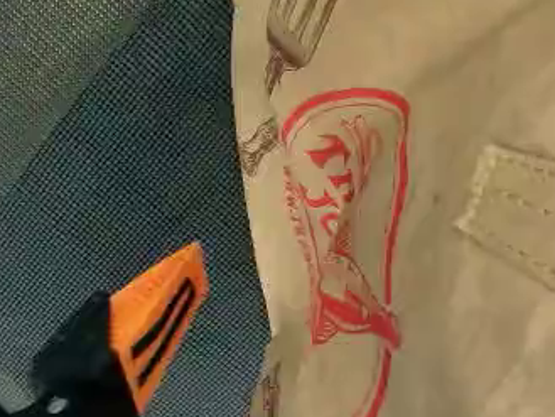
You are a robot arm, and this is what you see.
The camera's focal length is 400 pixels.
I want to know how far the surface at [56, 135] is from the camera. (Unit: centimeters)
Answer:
~40.4 cm
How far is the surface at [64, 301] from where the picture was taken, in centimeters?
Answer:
~45.8 cm
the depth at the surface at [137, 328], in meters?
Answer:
~0.143 m
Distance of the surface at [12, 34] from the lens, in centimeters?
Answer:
~38.5 cm
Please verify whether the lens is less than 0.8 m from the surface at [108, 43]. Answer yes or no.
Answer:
yes
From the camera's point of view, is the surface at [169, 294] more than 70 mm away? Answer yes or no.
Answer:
yes
